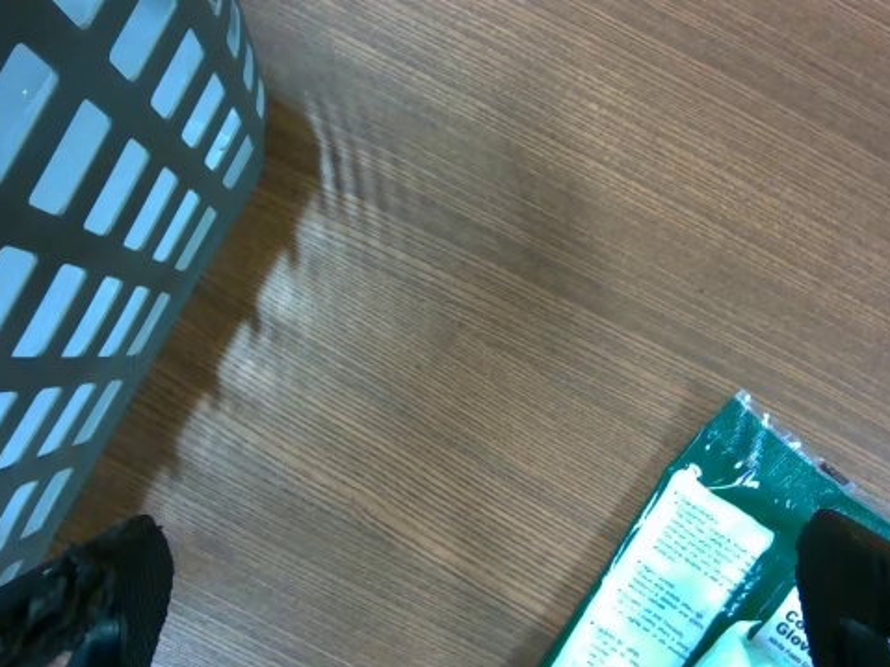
To point right at the green package located at column 692, row 604, the image-frame shift for the gripper is down.
The side-to-side move that centers the gripper on the green package located at column 692, row 604 is 4 inches to the right.
The gripper's remaining advance to be level with the green package located at column 692, row 604 is 5 inches.
